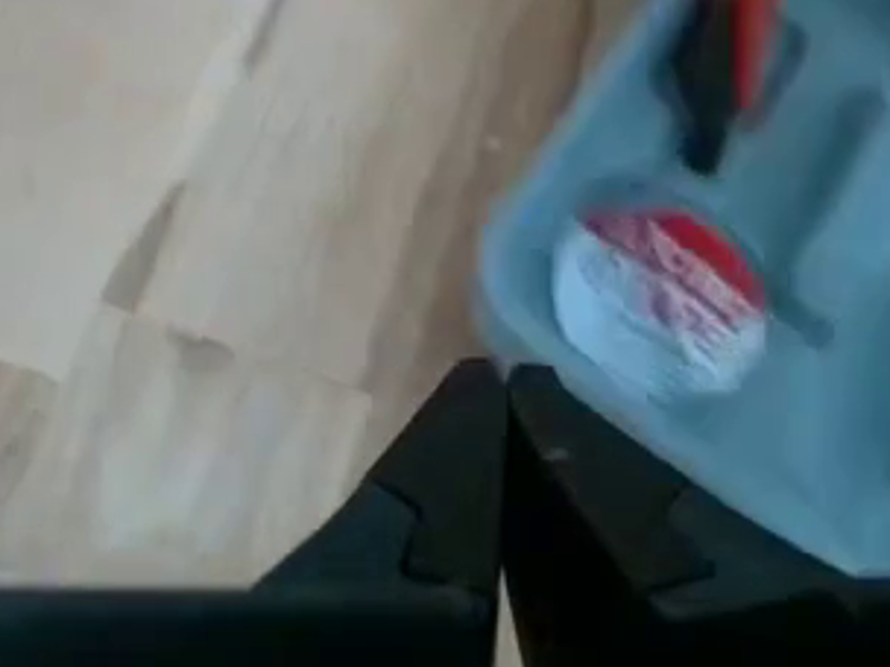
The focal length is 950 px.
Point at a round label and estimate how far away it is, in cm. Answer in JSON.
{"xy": [663, 314], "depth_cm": 14.8}
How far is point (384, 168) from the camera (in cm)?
16.1
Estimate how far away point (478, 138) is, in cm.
16.8
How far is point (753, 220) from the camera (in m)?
0.17
